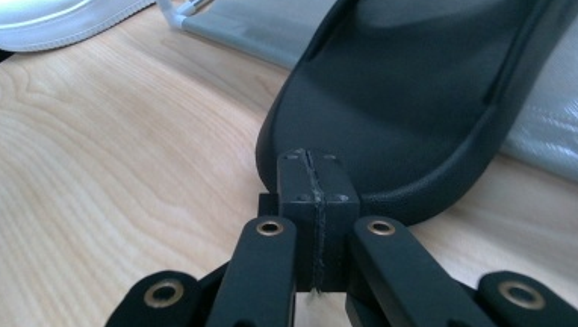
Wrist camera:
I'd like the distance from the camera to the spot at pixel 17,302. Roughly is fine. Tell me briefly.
The z-distance from the camera to the spot at pixel 17,302 is 0.16m.
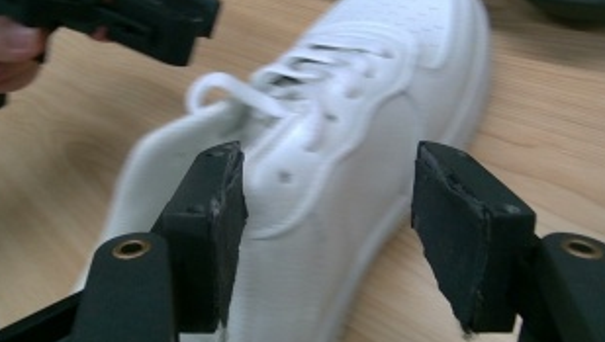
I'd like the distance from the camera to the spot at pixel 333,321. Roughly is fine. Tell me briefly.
The z-distance from the camera to the spot at pixel 333,321 is 0.17m.
